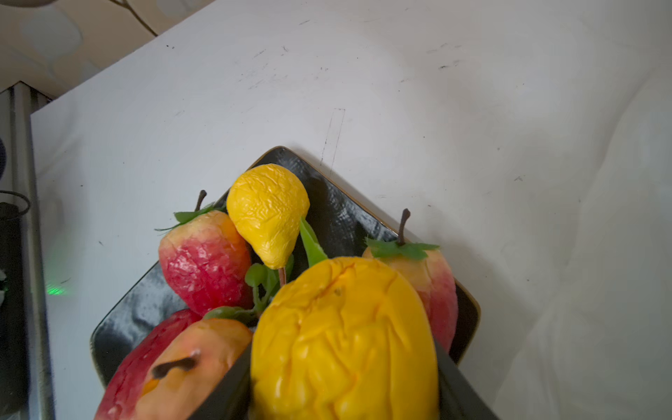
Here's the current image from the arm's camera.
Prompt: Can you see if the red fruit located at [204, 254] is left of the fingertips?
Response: Yep.

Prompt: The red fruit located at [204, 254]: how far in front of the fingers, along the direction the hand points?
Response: Roughly 6 centimetres.

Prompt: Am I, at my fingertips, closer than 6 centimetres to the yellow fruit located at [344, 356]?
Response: Yep.

